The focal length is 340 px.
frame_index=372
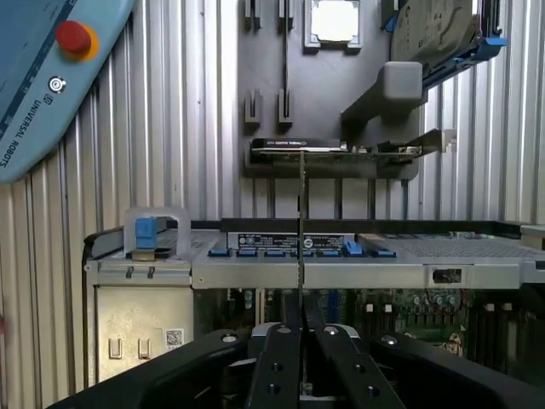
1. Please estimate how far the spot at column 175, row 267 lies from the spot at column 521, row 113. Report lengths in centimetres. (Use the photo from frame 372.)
Straight-line distance, the spot at column 175, row 267 to the spot at column 521, row 113: 42.9cm.
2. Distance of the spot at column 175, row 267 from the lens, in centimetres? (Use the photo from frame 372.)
The distance between the lens and the spot at column 175, row 267 is 22.4cm.
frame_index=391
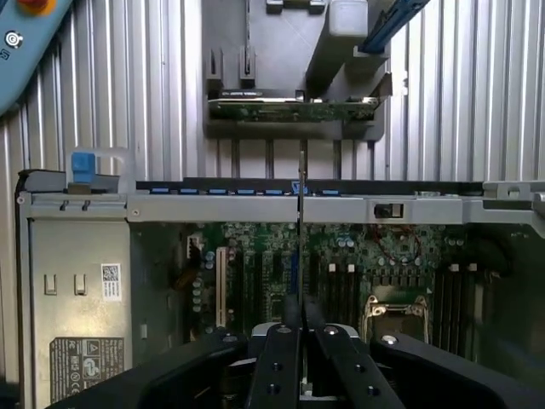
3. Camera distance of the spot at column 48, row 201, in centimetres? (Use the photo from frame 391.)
Along the camera's viewing axis, the spot at column 48, row 201 is 21.8cm out.
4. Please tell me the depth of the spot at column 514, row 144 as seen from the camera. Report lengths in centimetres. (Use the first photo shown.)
The depth at the spot at column 514, row 144 is 39.7cm.
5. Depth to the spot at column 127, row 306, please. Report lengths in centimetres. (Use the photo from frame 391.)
The estimated depth of the spot at column 127, row 306 from the camera is 22.7cm.
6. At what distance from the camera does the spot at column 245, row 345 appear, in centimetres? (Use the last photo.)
From the lens, the spot at column 245, row 345 is about 10.1cm away.
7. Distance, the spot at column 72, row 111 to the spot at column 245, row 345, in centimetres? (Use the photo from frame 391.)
Taking depth into account, the spot at column 72, row 111 and the spot at column 245, row 345 are 38.6cm apart.
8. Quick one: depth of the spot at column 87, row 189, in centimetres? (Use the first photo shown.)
Measured from the camera, the spot at column 87, row 189 is 38.4cm away.
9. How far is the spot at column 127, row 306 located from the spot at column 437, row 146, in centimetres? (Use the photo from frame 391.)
The spot at column 127, row 306 and the spot at column 437, row 146 sit about 36.6cm from each other.
